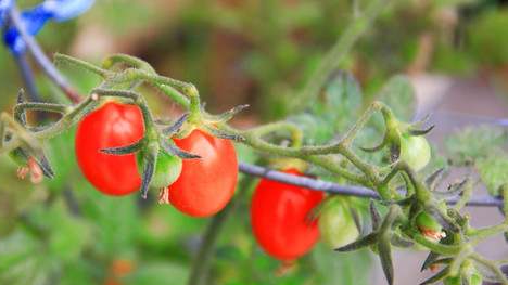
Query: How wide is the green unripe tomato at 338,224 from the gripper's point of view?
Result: About 1.3 cm
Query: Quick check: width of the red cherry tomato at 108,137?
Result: About 2.2 cm
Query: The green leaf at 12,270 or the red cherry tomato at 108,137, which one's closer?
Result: The red cherry tomato
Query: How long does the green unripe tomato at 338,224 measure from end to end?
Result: About 1.8 cm
